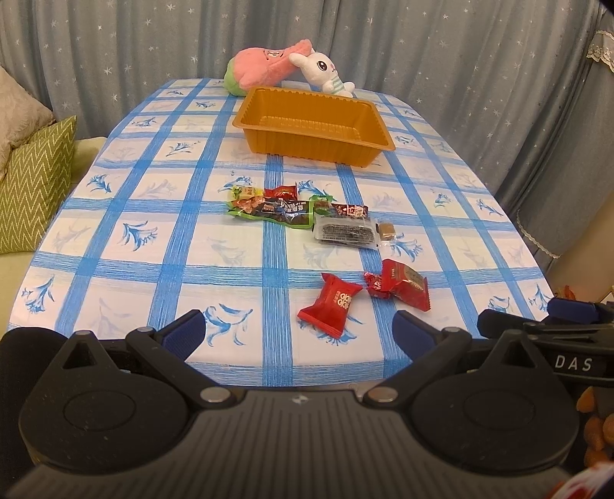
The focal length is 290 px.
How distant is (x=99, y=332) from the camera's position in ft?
0.767

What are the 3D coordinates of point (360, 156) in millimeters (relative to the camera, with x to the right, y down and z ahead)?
(108, -151, 480)

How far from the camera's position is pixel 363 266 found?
0.343m

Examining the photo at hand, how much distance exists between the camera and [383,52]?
0.832 m

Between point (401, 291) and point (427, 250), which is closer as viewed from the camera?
point (401, 291)

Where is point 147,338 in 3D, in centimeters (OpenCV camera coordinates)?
(-5.1, 3.2, 8.3)

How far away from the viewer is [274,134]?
443 mm

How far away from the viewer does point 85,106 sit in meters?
0.831

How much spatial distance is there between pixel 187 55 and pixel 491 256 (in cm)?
102.1

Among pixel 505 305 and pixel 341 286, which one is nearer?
pixel 341 286

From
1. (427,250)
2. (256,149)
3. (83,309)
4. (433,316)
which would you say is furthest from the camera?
(256,149)

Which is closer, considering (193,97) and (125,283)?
(125,283)

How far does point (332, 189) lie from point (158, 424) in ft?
1.398

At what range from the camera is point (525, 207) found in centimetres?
118.4

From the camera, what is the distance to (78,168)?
0.828 meters

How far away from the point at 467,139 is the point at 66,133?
1677mm

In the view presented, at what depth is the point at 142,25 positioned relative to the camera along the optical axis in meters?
0.644

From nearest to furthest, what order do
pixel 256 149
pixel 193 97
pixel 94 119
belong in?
1. pixel 256 149
2. pixel 193 97
3. pixel 94 119

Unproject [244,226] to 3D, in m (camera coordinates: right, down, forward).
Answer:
(-0.071, -0.021, 0.365)

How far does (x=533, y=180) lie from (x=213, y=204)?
5.180 feet

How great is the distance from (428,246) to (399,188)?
0.454 feet

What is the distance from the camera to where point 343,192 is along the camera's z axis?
0.445 m

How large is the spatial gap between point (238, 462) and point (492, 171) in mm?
1508
